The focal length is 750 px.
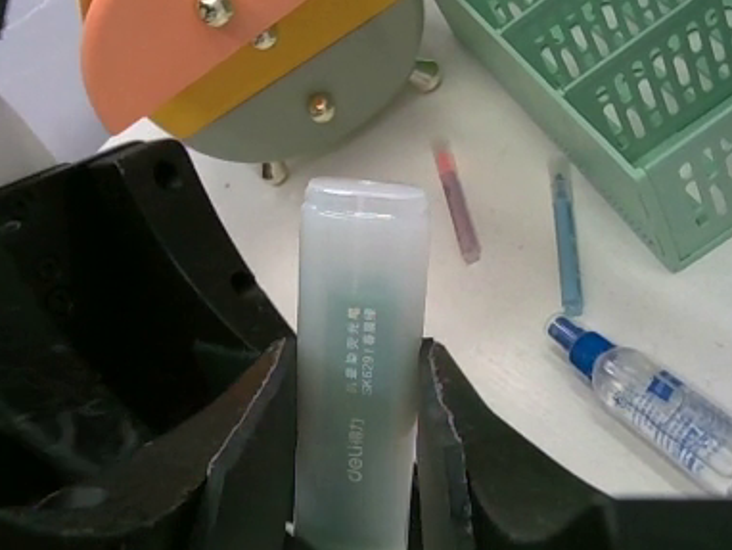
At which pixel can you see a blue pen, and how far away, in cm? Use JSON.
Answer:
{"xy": [564, 238], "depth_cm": 46.2}

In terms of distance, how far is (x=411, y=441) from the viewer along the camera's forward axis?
147mm

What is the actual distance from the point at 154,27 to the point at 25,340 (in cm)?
33.1

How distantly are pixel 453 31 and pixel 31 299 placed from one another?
539 mm

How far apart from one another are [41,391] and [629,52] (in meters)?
0.37

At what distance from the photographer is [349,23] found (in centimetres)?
53.2

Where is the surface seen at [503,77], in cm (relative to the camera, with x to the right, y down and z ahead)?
(10.0, -14.4, 54.4)

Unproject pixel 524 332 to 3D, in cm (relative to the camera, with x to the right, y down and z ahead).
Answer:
(9.6, 3.5, 45.1)

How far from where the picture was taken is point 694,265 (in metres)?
0.41

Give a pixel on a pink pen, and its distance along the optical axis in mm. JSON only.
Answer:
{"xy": [457, 204], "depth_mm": 527}

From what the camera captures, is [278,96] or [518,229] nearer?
[518,229]

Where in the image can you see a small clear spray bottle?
(662, 411)

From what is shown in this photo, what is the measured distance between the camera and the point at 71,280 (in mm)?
175

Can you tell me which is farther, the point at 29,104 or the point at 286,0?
the point at 29,104

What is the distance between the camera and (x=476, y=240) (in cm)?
50.6

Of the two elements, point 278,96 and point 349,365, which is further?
point 278,96

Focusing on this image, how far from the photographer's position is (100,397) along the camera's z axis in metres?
0.15

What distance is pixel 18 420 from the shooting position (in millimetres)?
138

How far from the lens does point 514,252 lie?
1.597ft
